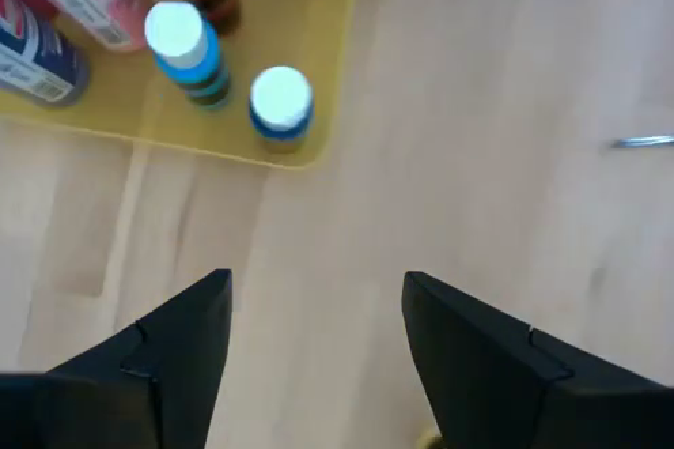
Operator: Which way do we move the blue paint bottle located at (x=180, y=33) to line it up with the gripper, right or left in the photo?
Robot: right
Operator: In this gripper-camera view, which is closer to the fingertips: the yellow tray located at (x=133, y=106) or the white cap located at (x=281, y=97)?
Robot: white cap
Operator: Against the blue paint bottle, is the yellow tray located at (x=133, y=106) nearer to or farther from the camera? Reply closer or farther.
Robot: farther
